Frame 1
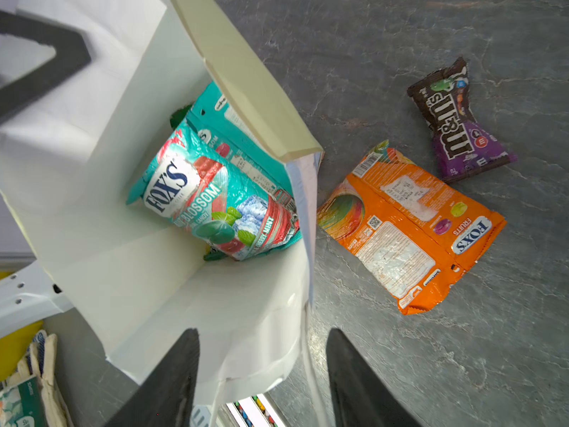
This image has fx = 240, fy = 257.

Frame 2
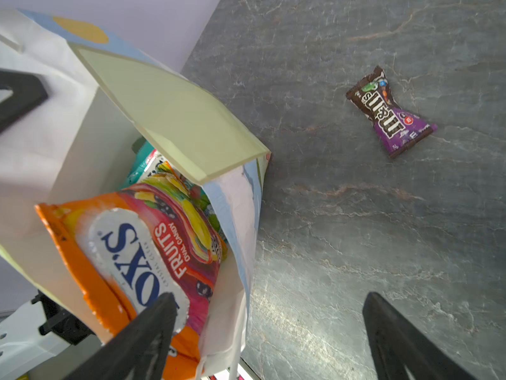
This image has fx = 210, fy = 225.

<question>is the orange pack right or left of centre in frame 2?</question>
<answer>left</answer>
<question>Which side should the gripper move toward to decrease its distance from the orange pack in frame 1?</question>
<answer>right</answer>
